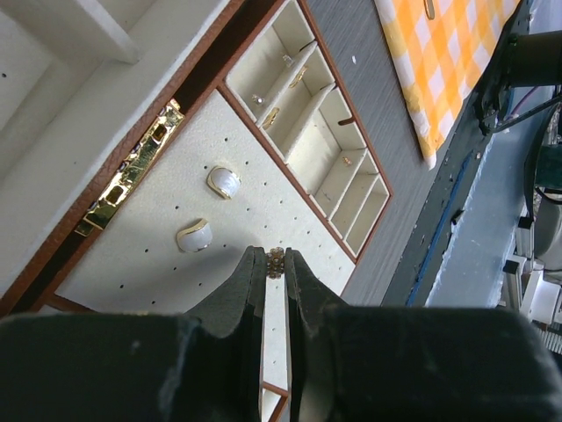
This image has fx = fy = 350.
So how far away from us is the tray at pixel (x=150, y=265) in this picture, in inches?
5 in.
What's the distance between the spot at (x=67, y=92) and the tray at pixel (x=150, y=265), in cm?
6 cm.
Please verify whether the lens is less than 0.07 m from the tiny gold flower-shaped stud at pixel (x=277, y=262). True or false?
False.
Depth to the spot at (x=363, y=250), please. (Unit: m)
0.23 m.
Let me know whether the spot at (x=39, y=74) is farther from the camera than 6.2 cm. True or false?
True.
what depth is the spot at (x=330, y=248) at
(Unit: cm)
20 cm.
